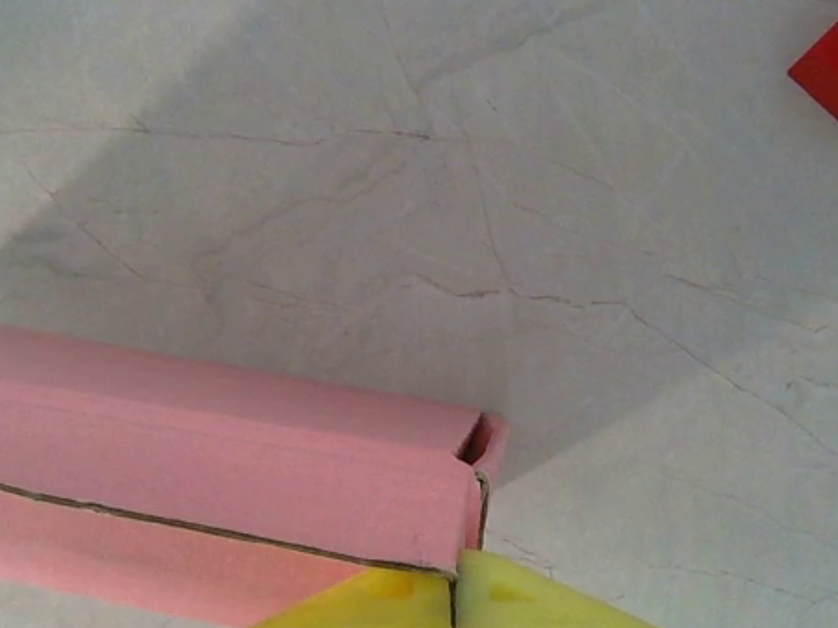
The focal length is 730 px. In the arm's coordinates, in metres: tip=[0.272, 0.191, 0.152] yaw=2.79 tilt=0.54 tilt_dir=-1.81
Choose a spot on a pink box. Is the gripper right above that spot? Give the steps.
Pink box: at (117, 473)
Going straight down, the gripper lands at: (479, 462)
Error right in the picture: about -0.043 m
Error up in the picture: about 0.015 m
Picture right, in the arm's axes = (cos(yaw), sin(yaw)) = (cos(2.79), sin(2.79)) = (-0.939, 0.344)
Picture up, in the arm's axes = (-sin(yaw), cos(yaw)) = (-0.344, -0.939)
Move = error right * picture right + error up * picture up = -0.043 * (-0.939, 0.344) + 0.015 * (-0.344, -0.939) = (0.035, -0.029) m
Target = tip + move = (0.272, 0.191) + (0.035, -0.029) = (0.307, 0.162) m
Length of the move = sqrt(0.035^2 + (-0.029)^2) = 0.045 m
Lined up (within 0.02 m)? 0.045 >= 0.02, so no
